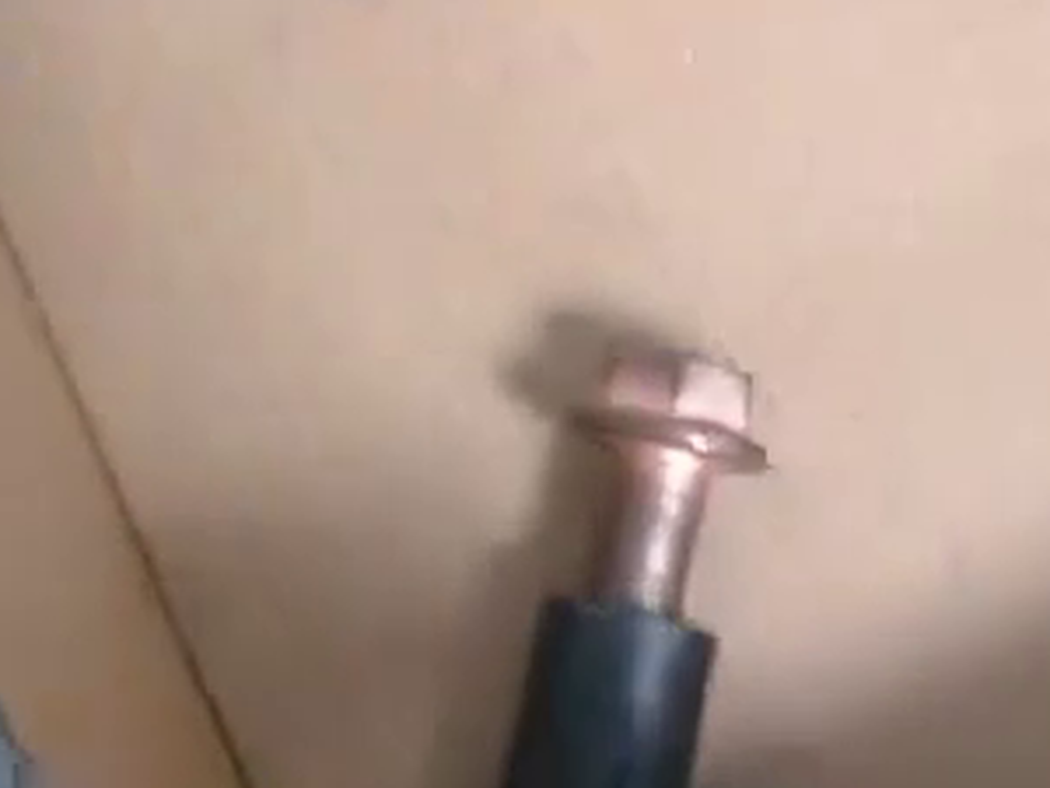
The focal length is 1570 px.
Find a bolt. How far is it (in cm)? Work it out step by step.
Pixel: (673, 415)
Opposite edges: (665, 353), (684, 593)
Span in the image = sqrt((684 - 665)^2 + (593 - 353)^2) = 241 px
Actual span: about 2.5 cm
Depth = focal length * actual span / span in the image = 1570 * 2.5 / 241 = 16.3 cm
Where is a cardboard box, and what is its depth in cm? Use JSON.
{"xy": [222, 117], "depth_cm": 17.3}
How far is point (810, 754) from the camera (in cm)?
16.5
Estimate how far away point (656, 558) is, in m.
0.159
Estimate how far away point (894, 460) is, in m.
0.167
